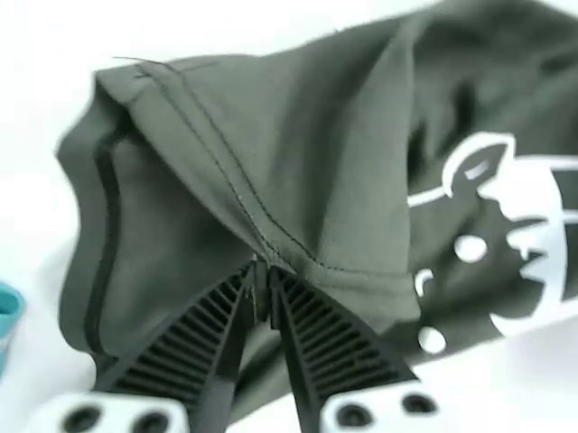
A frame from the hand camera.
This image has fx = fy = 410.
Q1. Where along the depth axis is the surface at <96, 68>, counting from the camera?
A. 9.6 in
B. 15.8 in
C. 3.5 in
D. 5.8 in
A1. D.

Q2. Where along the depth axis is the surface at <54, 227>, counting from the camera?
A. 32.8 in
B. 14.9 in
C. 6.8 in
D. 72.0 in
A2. C.

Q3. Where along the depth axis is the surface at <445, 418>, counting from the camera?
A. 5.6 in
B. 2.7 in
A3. B.

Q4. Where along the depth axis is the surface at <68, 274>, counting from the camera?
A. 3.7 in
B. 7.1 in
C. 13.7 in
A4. B.

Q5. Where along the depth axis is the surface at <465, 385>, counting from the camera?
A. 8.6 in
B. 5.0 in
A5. A.

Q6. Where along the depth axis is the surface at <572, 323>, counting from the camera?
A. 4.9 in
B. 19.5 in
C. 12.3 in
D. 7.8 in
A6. D.

